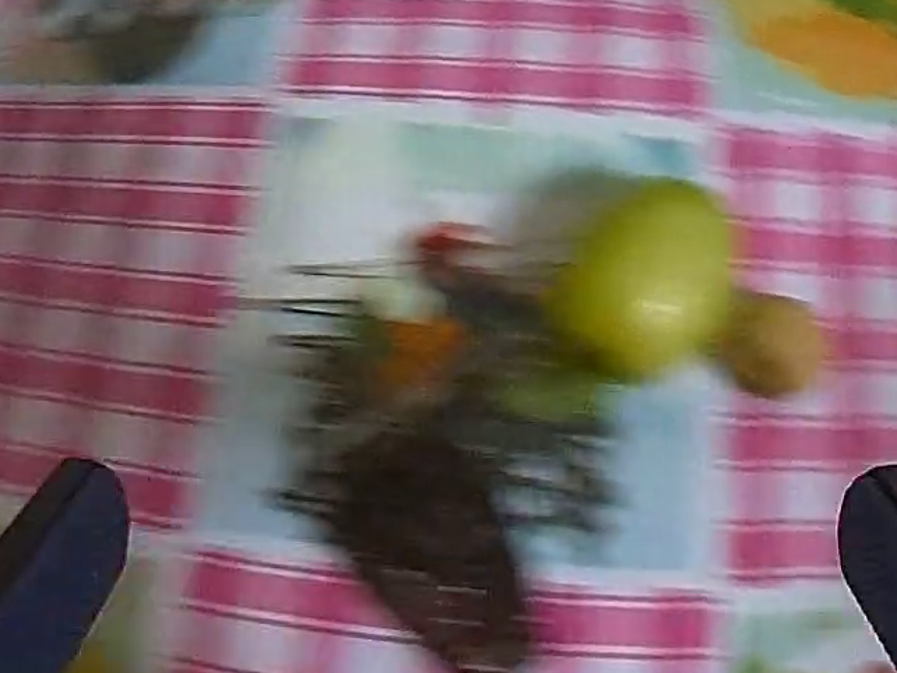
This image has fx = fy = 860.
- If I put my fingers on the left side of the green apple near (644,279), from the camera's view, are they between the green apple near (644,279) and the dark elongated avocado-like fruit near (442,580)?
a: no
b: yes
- b
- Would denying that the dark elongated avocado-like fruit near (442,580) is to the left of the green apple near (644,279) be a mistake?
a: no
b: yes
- b
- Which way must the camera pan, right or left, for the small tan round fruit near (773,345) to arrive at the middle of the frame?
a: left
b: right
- b
